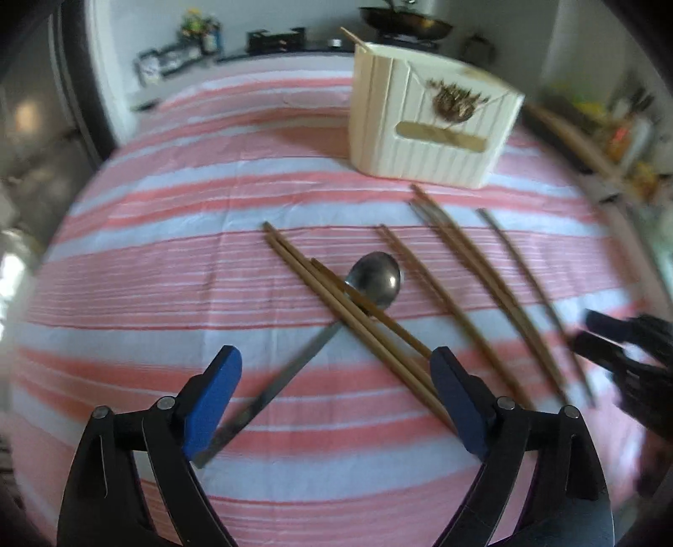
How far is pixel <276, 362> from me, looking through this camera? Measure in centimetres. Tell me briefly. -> The camera sees pixel <276, 362> at a depth of 14.5 centimetres.
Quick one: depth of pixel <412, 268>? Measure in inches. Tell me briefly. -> Relative to the camera, pixel <412, 268> sits at a depth of 7.3 inches.
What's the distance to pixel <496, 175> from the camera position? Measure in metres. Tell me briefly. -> Pixel <496, 175> has a depth from the camera of 0.276 metres.
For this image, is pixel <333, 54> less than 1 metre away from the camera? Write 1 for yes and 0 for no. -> 1
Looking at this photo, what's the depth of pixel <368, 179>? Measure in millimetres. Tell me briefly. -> Looking through the camera, pixel <368, 179> is about 242 millimetres away.
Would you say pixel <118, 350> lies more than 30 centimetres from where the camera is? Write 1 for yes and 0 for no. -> 0
